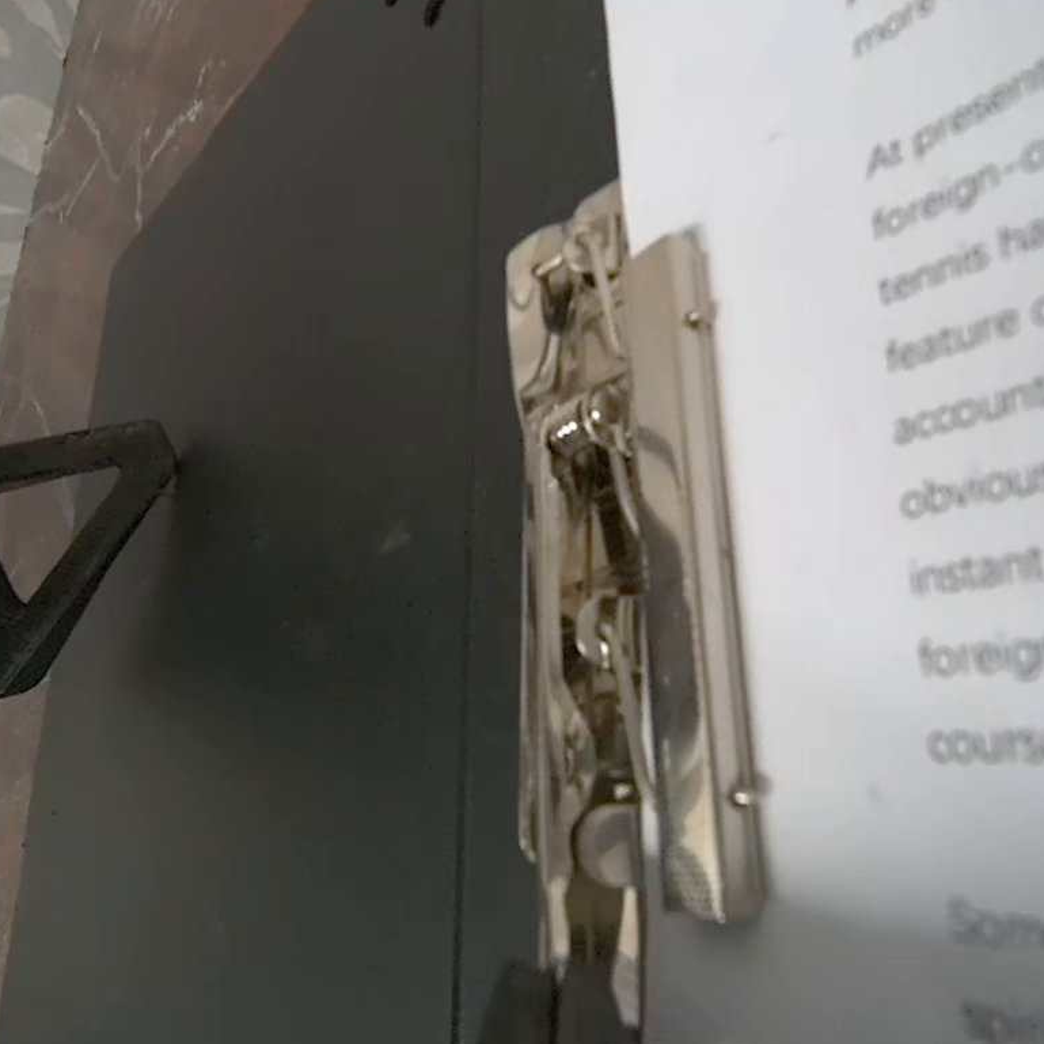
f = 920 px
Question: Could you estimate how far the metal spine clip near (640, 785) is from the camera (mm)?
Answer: 96 mm

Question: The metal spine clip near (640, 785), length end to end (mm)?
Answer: 80 mm

